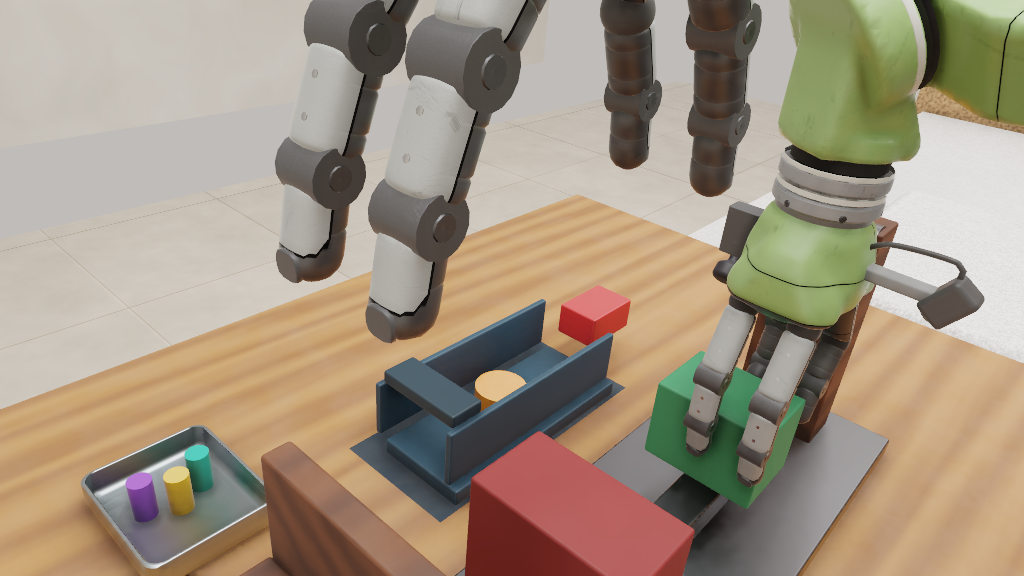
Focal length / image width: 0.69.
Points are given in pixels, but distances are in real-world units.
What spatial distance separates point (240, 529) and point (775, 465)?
360 millimetres

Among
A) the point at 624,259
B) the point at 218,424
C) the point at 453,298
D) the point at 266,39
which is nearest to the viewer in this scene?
the point at 218,424

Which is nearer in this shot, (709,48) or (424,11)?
(709,48)

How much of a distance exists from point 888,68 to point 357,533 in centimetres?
30.8

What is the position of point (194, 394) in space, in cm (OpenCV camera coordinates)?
(-27.2, 9.1, 61.3)

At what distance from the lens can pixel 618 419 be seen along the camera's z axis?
62.9cm

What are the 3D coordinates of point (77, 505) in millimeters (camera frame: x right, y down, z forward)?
(-303, 151, 499)

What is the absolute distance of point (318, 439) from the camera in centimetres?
57.7

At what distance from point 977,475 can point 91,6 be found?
3.725 metres

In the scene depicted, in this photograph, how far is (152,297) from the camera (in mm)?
2172

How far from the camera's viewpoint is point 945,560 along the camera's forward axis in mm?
517

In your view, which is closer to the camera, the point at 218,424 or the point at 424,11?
the point at 218,424

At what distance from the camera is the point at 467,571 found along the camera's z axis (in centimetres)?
39.6

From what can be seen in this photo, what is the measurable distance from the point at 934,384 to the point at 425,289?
71.7cm

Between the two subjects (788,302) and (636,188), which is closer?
(788,302)

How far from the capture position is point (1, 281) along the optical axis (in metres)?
2.185

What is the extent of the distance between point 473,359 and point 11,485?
1.151 feet

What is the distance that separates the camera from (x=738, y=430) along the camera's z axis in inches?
17.82

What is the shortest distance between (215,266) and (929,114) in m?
2.419

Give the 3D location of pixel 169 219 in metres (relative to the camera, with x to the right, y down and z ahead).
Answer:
(-1.268, -0.254, 2.655)

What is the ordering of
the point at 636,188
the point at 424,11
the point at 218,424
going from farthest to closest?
the point at 424,11, the point at 636,188, the point at 218,424

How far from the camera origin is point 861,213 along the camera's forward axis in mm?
382

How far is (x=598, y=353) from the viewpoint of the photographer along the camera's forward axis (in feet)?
2.051
